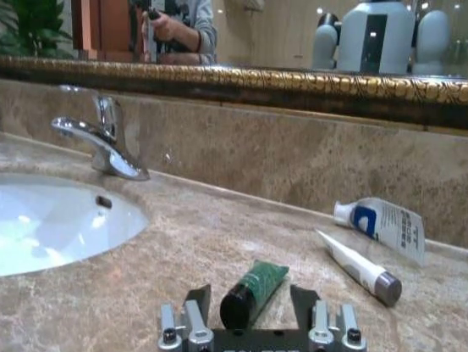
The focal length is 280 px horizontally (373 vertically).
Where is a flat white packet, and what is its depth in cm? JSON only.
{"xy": [384, 226], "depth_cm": 39.1}
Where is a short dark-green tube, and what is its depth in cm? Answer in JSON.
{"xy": [254, 294], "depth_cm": 22.5}
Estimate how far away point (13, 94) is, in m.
0.862
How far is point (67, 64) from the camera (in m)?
0.733
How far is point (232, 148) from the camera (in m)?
0.550
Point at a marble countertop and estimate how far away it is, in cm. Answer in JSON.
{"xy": [91, 313], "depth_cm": 21.7}
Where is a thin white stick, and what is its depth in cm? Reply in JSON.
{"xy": [359, 266], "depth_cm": 29.7}
